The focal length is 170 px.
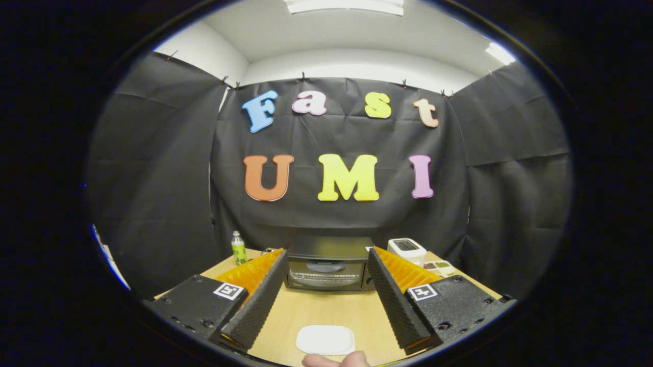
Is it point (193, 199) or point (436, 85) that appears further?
point (436, 85)

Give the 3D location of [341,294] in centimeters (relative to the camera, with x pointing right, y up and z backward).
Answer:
(3.5, -41.8, -47.3)

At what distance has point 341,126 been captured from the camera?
37.14 inches

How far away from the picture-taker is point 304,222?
0.85m

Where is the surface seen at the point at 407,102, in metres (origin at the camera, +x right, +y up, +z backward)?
(0.557, 0.735, -0.967)

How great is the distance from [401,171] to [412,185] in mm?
114

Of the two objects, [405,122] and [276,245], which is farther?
[405,122]

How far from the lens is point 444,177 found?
35.74 inches

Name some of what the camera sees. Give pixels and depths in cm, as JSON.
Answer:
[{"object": "white appliance", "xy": [406, 250], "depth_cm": 53.8}, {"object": "small square black-and-white marker tag", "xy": [229, 291], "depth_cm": 5.9}, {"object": "toaster oven", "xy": [329, 264], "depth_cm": 45.5}]

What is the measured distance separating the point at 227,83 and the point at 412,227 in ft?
5.82

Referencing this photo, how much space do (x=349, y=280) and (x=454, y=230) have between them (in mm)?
896

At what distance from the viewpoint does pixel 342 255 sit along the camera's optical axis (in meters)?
0.47

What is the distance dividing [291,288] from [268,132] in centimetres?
95.2

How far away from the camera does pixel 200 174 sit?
0.74 meters

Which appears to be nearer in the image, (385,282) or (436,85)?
(385,282)

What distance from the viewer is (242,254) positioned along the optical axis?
1.919ft

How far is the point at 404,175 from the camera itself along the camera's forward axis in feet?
2.95

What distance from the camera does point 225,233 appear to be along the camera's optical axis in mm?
850
